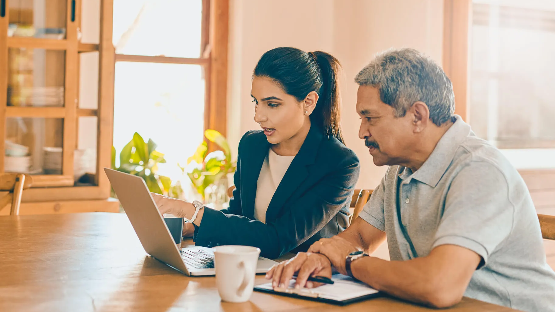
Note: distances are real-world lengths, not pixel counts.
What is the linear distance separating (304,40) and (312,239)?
7.60 feet

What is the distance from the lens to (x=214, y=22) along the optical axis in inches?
151

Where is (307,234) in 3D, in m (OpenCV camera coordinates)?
(0.09, 0.22, 1.56)

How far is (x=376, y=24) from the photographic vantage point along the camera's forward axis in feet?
11.3

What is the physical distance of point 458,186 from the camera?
1.11 meters

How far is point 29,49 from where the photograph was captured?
2838mm

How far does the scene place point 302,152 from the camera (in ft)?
5.56

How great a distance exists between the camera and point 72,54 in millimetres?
2906

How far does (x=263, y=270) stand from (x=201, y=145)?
2.55 meters

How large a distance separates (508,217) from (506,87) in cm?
206

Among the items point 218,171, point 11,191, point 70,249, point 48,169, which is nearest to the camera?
point 70,249

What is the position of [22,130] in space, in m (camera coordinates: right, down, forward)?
(-1.32, -0.13, 2.85)

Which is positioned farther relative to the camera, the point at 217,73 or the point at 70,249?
the point at 217,73

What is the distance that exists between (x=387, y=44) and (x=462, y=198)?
2425 millimetres

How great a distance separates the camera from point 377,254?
3521 millimetres

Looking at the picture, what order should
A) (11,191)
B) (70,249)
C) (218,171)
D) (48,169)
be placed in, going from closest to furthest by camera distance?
(70,249)
(11,191)
(48,169)
(218,171)

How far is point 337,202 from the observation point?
64.5 inches

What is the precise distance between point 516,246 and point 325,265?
0.41m

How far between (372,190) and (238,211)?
1.55ft

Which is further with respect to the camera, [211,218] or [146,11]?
[146,11]

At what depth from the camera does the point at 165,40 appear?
149 inches

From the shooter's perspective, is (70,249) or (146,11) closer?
(70,249)

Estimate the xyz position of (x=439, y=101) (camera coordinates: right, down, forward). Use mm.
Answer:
(371, -125, 1265)
